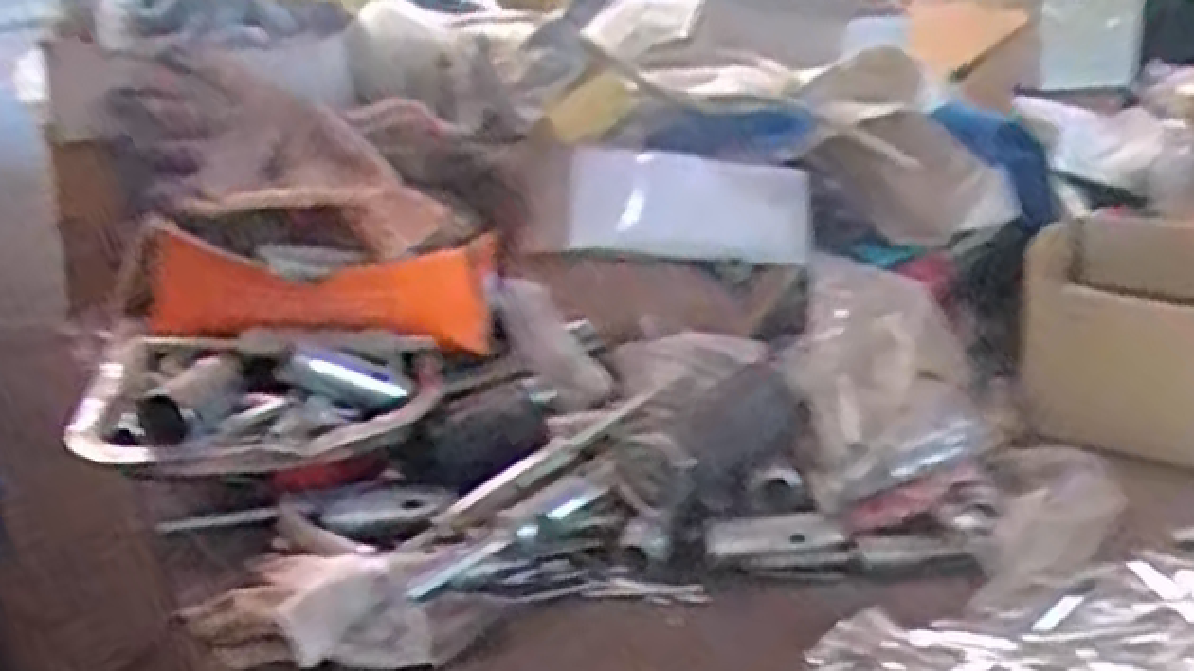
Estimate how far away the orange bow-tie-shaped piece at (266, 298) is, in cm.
65.4
